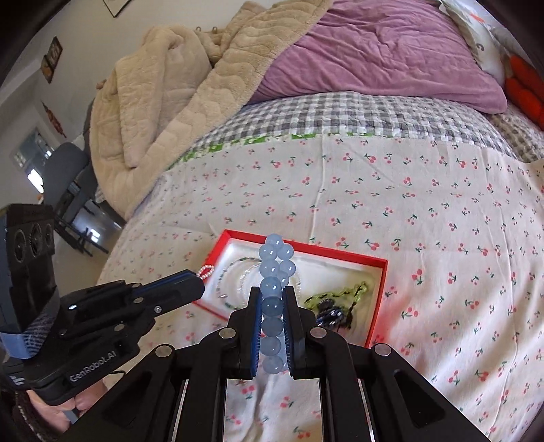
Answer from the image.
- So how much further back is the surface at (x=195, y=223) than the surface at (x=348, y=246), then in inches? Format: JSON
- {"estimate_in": 4}
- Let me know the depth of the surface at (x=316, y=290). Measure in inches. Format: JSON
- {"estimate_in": 7}
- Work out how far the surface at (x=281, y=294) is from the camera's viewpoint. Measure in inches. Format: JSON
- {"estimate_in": 5}
